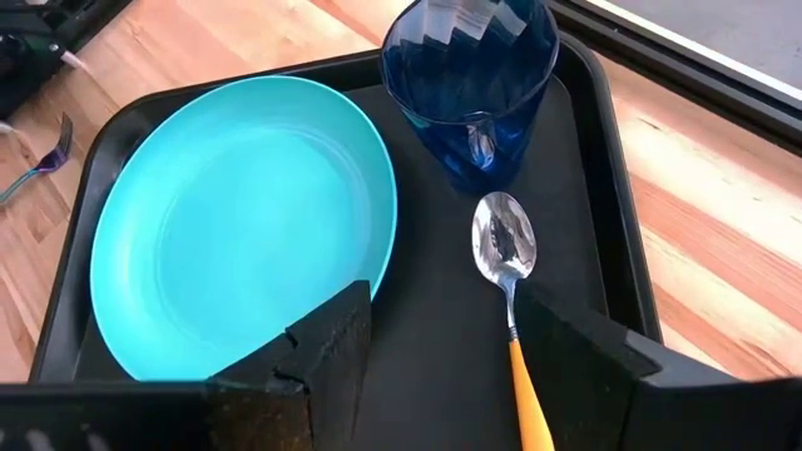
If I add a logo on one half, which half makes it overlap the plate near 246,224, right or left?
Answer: Left.
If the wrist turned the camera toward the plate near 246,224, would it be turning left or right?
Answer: Left.
